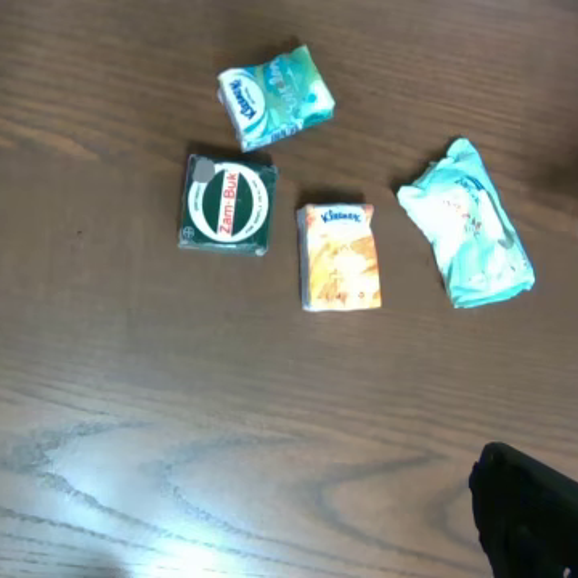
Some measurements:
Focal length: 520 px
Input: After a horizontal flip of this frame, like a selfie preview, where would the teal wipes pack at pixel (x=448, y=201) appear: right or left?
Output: left
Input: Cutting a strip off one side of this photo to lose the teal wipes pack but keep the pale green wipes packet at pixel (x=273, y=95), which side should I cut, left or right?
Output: right
